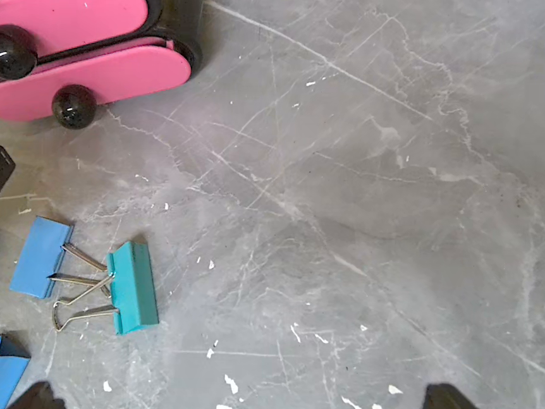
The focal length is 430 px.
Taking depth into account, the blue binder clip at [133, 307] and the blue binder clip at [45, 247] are 9.0 centimetres apart.
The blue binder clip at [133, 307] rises 1.8 centimetres from the table.
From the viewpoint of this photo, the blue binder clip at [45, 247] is 30.9 centimetres away.
